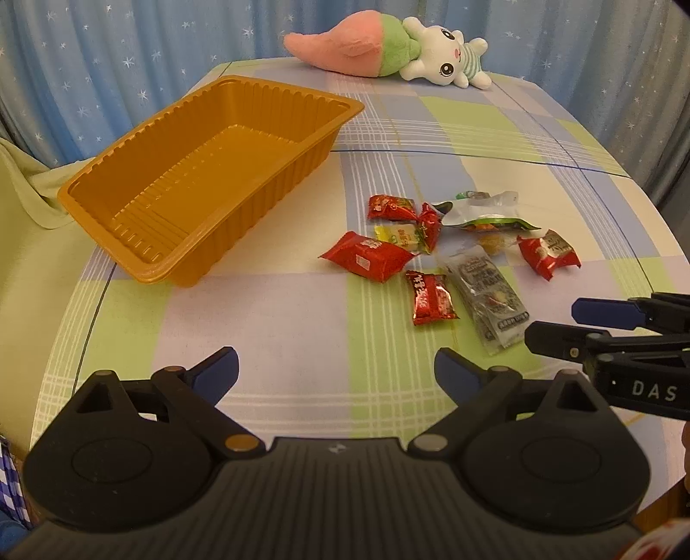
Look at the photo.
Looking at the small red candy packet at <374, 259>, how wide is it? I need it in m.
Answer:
Around 0.029 m, I'd say.
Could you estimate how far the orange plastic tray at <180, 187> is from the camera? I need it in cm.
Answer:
I'd estimate 32.0 cm.
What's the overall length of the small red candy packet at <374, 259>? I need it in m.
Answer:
0.054 m end to end.
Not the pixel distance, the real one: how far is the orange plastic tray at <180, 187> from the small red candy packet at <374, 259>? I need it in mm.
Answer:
Around 236 mm.
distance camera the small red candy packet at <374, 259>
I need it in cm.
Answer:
It's roughly 23.0 cm from the lens.
